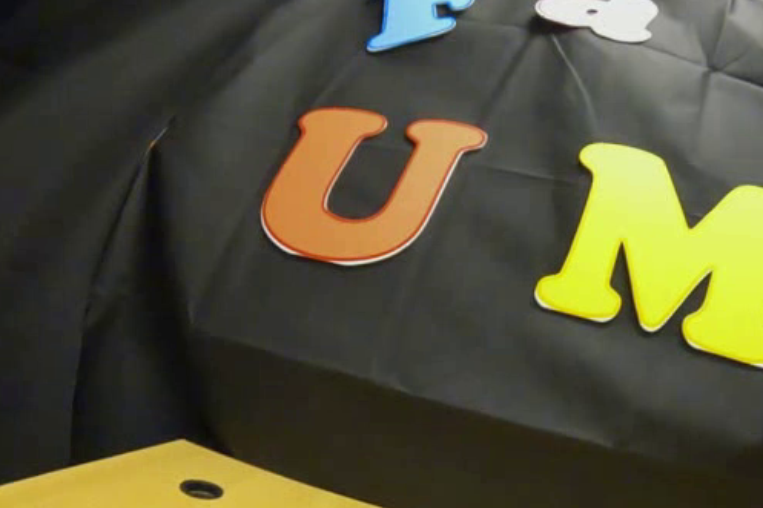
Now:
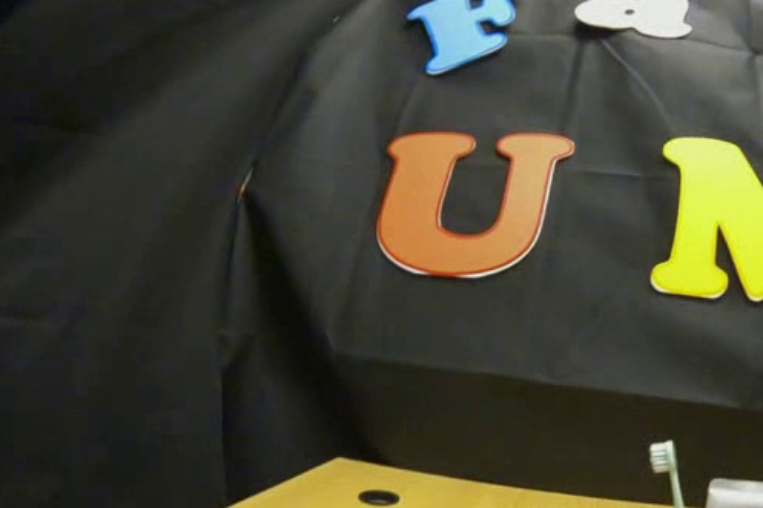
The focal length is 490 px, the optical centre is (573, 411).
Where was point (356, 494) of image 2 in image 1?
[179, 482]
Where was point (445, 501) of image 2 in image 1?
[273, 503]
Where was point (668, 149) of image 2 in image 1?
[585, 154]
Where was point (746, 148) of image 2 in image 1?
[673, 163]
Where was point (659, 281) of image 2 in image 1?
[544, 295]
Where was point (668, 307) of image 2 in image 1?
[549, 325]
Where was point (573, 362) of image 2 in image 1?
[429, 372]
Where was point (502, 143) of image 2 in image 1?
[413, 127]
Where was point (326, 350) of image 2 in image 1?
[185, 325]
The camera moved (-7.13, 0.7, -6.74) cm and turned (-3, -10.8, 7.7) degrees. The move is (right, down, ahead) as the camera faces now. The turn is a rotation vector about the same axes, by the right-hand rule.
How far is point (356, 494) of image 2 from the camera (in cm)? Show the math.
Same point in image 1: (179, 482)
Lens distortion: too large to triangulate
Depth by eye ≈ 52.5 cm
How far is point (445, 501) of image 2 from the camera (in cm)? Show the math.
Same point in image 1: (273, 503)
Lens distortion: too large to triangulate
Depth by eye ≈ 55.8 cm
